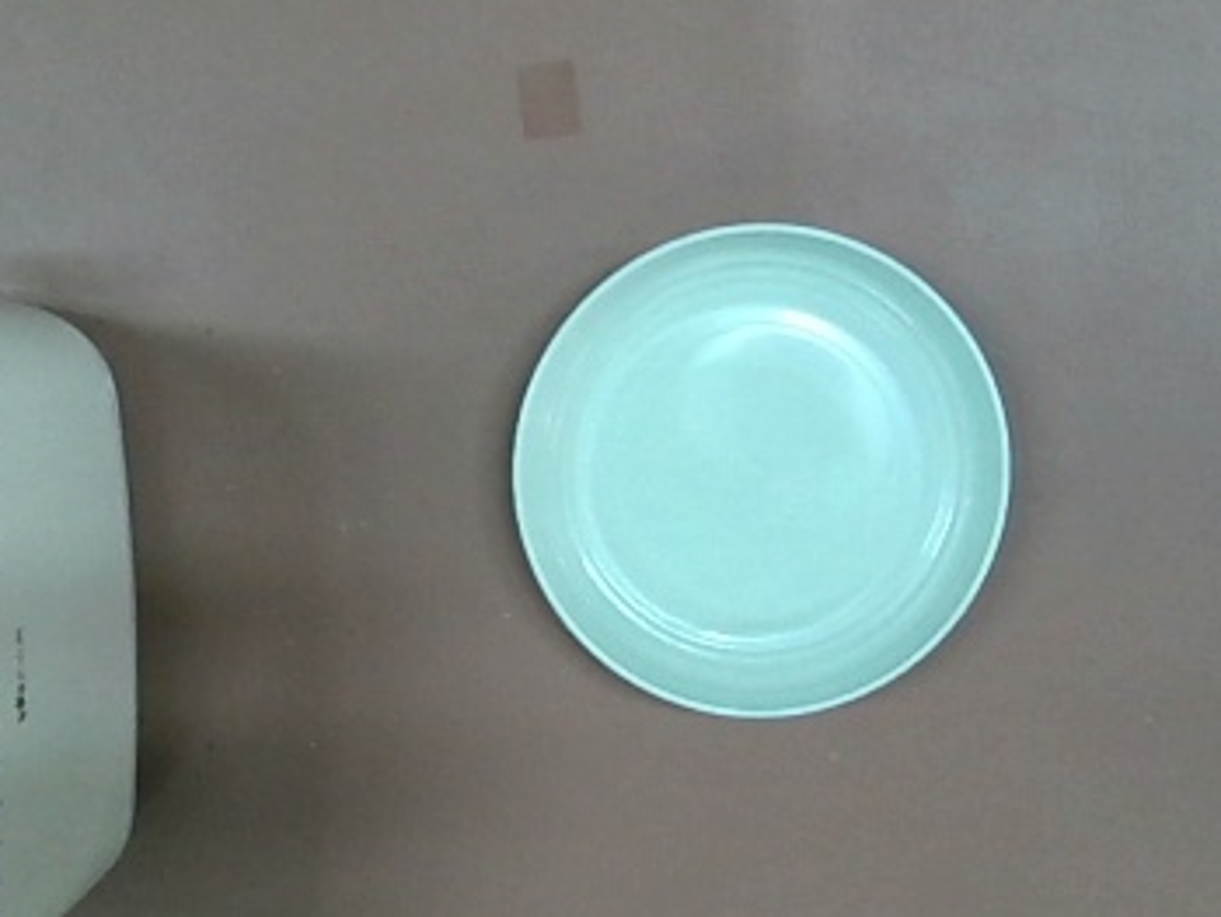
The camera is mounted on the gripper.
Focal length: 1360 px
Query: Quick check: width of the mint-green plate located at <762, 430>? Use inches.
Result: ~8 inches
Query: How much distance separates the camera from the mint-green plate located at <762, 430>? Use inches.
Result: ~22 inches
